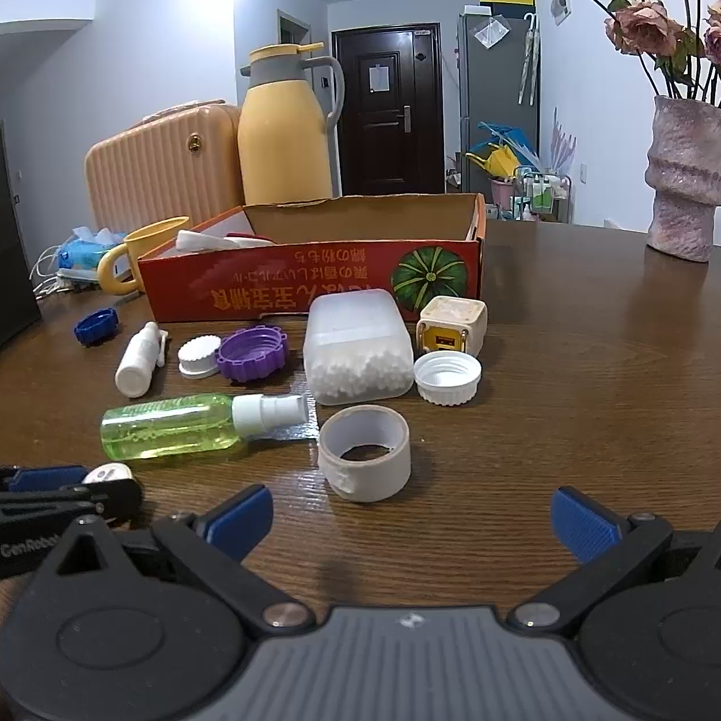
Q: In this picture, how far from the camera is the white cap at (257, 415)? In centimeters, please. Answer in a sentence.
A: The depth at the white cap at (257, 415) is 22.0 centimetres.
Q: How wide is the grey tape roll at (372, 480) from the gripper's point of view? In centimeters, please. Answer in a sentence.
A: For the grey tape roll at (372, 480), the width is 4.1 centimetres.
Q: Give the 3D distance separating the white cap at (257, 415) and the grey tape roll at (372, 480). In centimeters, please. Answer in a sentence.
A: The direct distance between the white cap at (257, 415) and the grey tape roll at (372, 480) works out to 7.7 centimetres.
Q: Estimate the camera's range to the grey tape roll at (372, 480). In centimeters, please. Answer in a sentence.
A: The estimated depth of the grey tape roll at (372, 480) from the camera is 18.9 centimetres.
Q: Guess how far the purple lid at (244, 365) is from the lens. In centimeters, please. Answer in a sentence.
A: The purple lid at (244, 365) has a depth from the camera of 26.9 centimetres.
